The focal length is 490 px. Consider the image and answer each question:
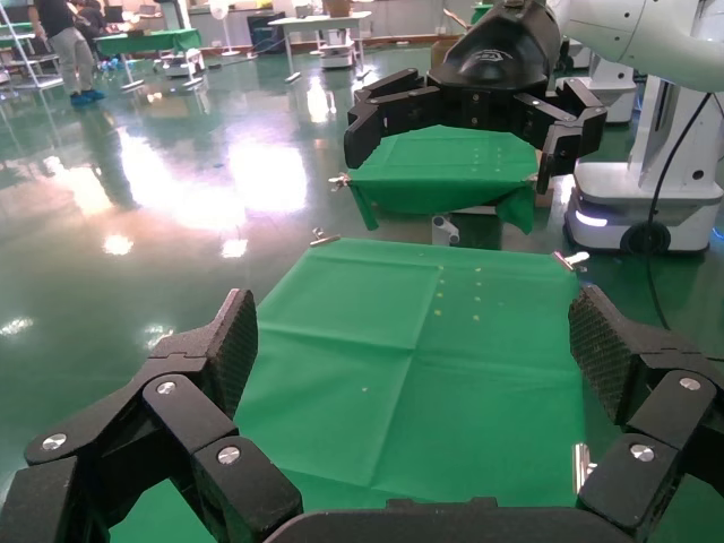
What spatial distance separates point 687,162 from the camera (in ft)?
6.34

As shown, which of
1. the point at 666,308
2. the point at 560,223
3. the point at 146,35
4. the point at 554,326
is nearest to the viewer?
the point at 554,326

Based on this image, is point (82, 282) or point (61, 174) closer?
point (82, 282)

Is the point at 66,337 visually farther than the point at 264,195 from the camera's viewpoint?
No

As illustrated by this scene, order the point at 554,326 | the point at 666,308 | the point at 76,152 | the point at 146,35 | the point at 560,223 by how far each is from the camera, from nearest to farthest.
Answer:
the point at 554,326, the point at 666,308, the point at 560,223, the point at 76,152, the point at 146,35

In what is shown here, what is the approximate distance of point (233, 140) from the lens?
13.576 feet

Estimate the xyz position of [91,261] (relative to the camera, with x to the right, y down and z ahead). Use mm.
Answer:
(-1389, -49, 2573)

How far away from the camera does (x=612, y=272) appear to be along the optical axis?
2.10 m

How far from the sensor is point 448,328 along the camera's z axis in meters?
0.87

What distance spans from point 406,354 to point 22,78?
7.36 meters

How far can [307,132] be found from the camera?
4.26 m

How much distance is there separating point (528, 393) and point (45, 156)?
431.0cm

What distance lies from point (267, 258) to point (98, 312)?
2.619ft

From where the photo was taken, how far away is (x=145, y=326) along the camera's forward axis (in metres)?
2.11

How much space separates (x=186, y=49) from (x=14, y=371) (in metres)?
5.06

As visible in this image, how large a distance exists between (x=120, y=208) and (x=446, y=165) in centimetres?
233.7

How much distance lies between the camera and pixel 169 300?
225.7cm

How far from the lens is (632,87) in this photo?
12.588 feet

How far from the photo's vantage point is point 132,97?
5.41m

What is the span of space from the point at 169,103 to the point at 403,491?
5.42 metres

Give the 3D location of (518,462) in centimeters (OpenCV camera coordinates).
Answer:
(20.8, 25.3, 63.9)

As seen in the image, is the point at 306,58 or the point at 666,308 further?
the point at 306,58

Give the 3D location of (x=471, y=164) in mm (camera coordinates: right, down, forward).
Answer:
(353, -344, 1577)
